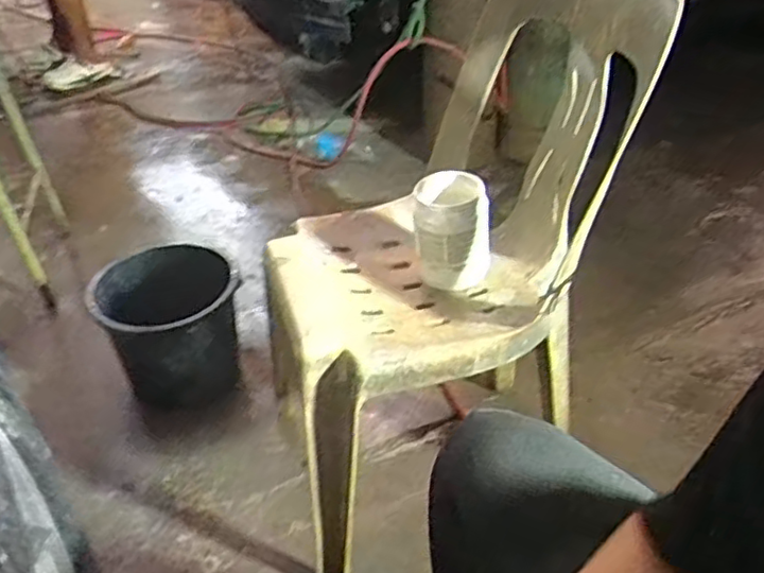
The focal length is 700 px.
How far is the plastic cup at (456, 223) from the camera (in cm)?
94.9
